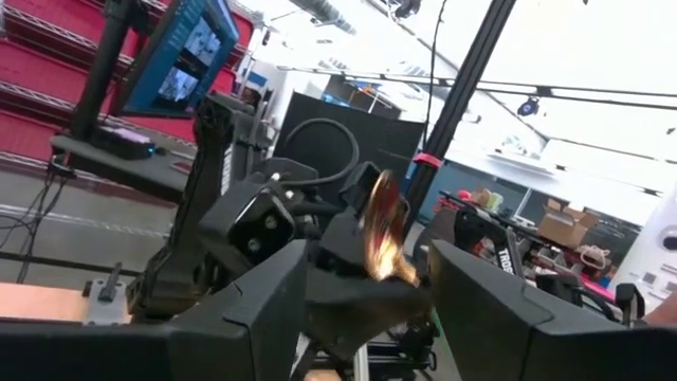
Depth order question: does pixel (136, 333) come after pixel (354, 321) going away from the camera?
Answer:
No.
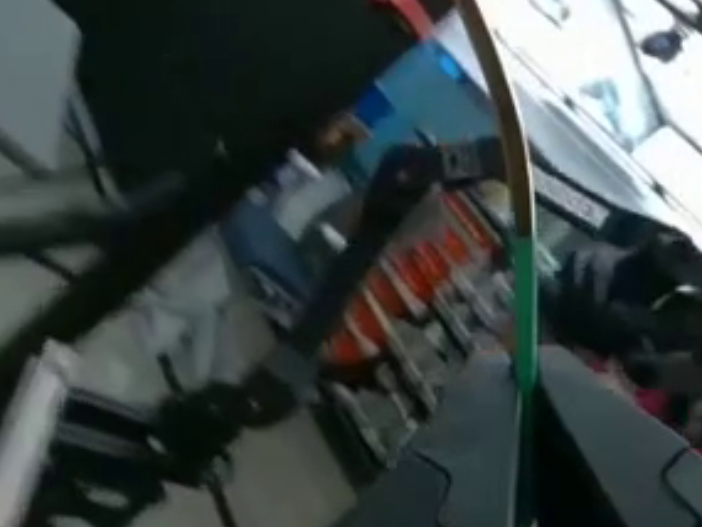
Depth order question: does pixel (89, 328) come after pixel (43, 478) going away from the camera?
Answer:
No.
